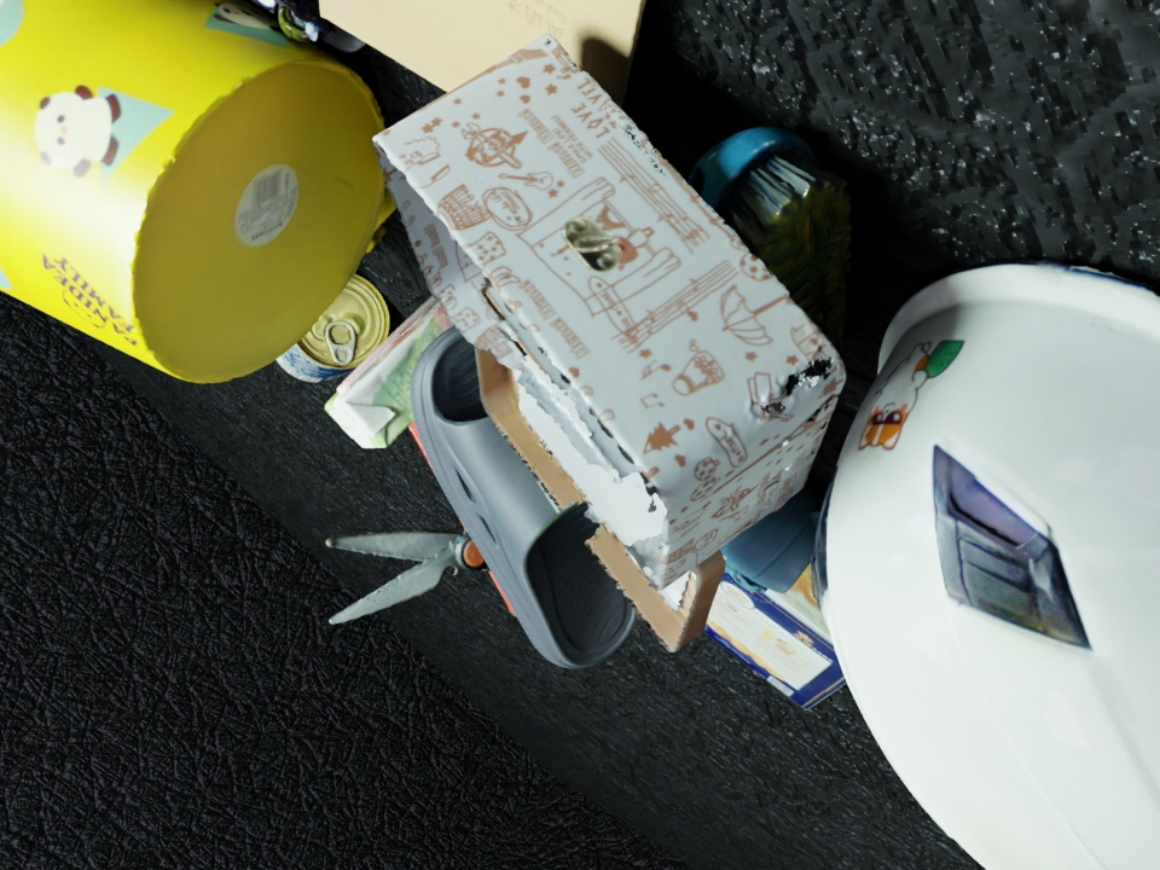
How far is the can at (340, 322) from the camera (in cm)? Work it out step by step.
Edges: (377, 288), (295, 378)
Real size across the view: about 9.7 cm
Size in pixels = sqrt((377 - 295)^2 + (378 - 288)^2) = 122 px
Focal length: about 1110 px
Distance = focal length * real size / size in pixels = 1110 * 9.7 / 122 = 88.3 cm
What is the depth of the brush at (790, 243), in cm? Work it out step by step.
Edges: (693, 168), (842, 335)
Real size across the view: about 9.0 cm
Size in pixels = sqrt((842 - 693)^2 + (335 - 168)^2) = 224 px
Distance = focal length * real size / size in pixels = 1110 * 9.0 / 224 = 44.6 cm
